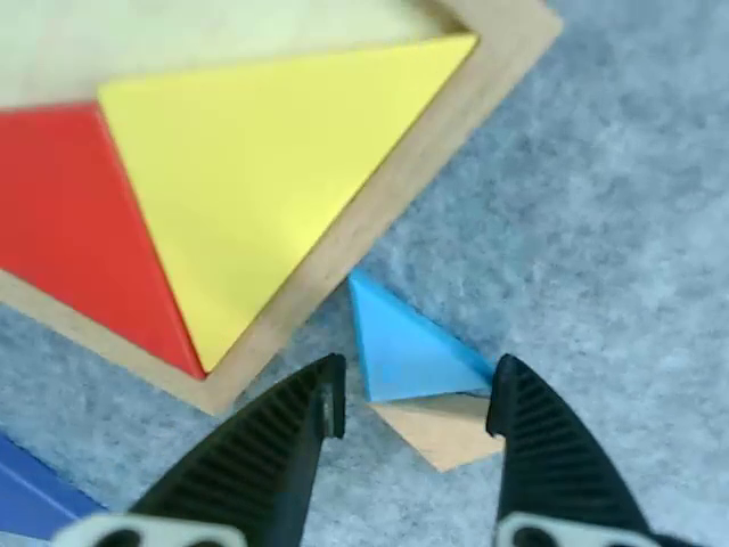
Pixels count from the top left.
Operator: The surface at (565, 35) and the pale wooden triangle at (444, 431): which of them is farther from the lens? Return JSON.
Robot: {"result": "pale wooden triangle at (444, 431)"}
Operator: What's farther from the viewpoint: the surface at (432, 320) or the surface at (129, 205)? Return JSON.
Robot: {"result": "surface at (432, 320)"}
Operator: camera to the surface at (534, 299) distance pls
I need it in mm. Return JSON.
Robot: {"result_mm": 126}
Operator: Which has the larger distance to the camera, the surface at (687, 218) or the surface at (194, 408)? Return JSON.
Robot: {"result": "surface at (194, 408)"}
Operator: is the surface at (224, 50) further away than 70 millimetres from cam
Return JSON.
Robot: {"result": true}
